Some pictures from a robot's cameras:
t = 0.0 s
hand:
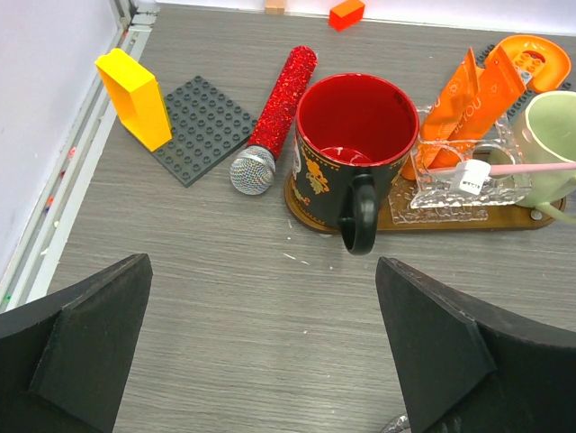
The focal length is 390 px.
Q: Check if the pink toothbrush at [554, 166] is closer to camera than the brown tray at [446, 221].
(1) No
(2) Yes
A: (2) Yes
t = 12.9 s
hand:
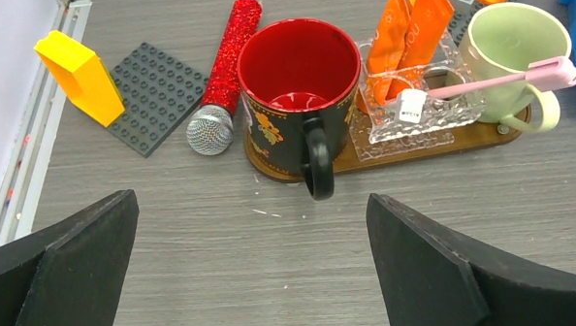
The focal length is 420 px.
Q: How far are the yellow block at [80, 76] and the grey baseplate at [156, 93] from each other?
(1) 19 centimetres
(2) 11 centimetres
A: (2) 11 centimetres
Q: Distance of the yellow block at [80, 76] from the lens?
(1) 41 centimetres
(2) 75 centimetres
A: (1) 41 centimetres
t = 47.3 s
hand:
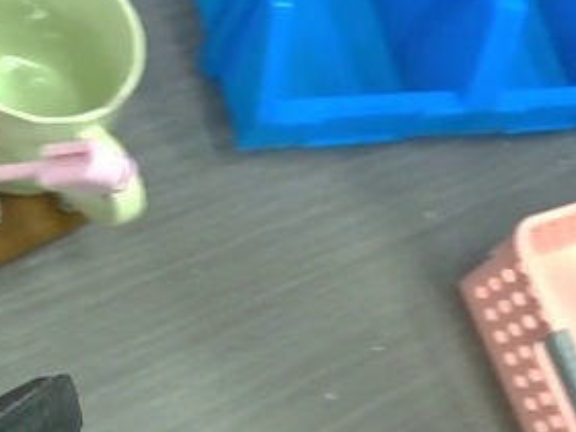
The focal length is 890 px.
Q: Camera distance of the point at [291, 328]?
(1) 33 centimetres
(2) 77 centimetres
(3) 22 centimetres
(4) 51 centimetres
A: (4) 51 centimetres
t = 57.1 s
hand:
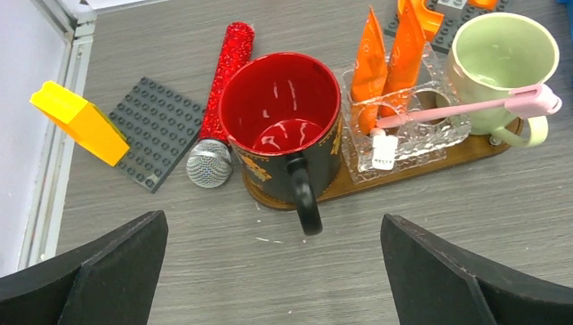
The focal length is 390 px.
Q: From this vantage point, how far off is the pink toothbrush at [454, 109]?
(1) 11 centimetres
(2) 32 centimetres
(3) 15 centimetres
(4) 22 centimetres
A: (2) 32 centimetres
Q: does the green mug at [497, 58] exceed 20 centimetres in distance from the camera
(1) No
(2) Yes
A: (2) Yes
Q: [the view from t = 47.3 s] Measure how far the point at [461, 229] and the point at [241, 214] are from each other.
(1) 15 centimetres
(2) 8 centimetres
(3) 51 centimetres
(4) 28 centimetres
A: (1) 15 centimetres
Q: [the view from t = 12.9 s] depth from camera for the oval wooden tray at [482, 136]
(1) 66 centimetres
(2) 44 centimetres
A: (2) 44 centimetres
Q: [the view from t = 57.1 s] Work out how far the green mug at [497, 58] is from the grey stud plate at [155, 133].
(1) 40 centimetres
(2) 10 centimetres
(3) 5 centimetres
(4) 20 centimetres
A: (1) 40 centimetres
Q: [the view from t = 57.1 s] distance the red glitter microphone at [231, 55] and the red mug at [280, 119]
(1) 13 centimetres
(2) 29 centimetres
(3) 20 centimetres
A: (1) 13 centimetres
